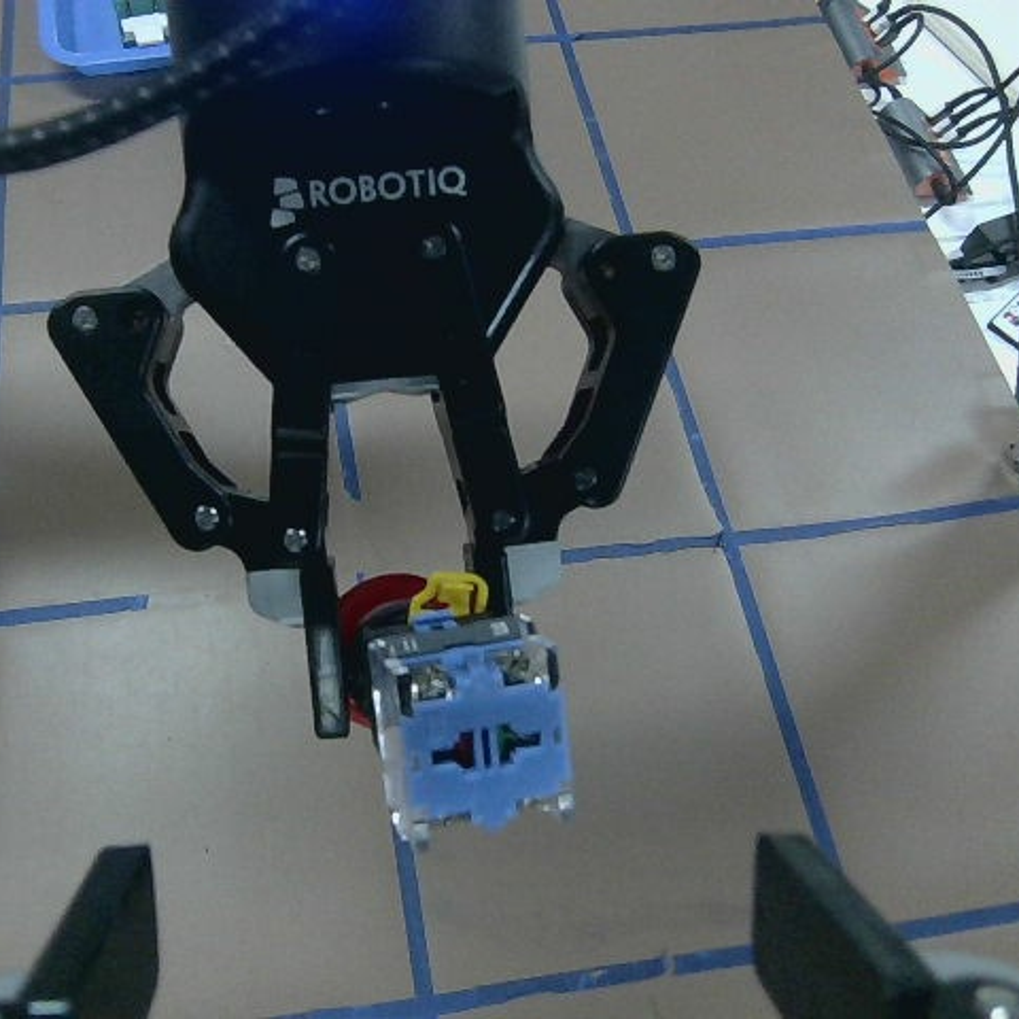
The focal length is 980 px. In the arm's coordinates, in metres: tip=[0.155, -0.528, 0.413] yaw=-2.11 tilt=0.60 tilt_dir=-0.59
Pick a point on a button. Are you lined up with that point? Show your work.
Button: at (482, 739)
Spot straight below the gripper: (382, 996)
Gap right in the image: about 0.008 m
Gap up in the image: about 0.024 m
Image right, in the arm's axes = (cos(yaw), sin(yaw)) = (cos(-2.11), sin(-2.11)) = (-0.513, -0.858)
Image up, in the arm's axes = (-sin(yaw), cos(yaw)) = (0.858, -0.513)
Move = gap right * image right + gap up * image up = 0.008 * (-0.513, -0.858) + 0.024 * (0.858, -0.513) = (0.016, -0.019) m
Goal = tip + move = (0.155, -0.528) + (0.016, -0.019) = (0.171, -0.547) m
Distance to move = sqrt(0.016^2 + (-0.019)^2) = 0.025 m
Lined up (within 0.02 m)? 0.025 >= 0.02, so no
